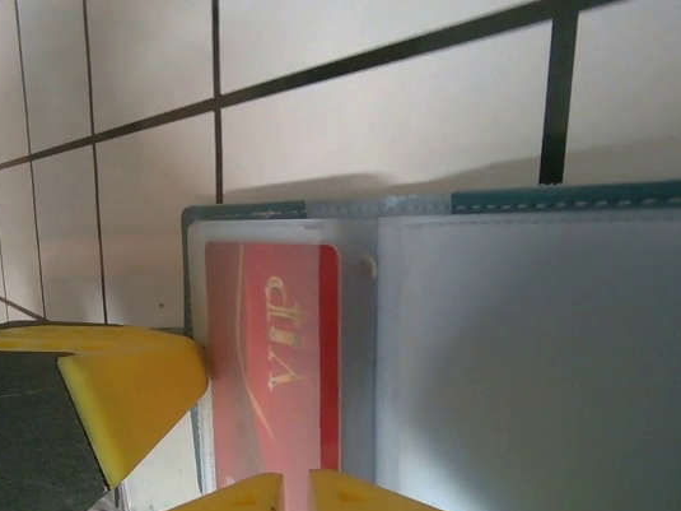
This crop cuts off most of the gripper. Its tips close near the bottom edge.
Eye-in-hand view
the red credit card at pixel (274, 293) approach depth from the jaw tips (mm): 45
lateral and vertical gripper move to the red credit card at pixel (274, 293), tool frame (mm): left 5, up 21
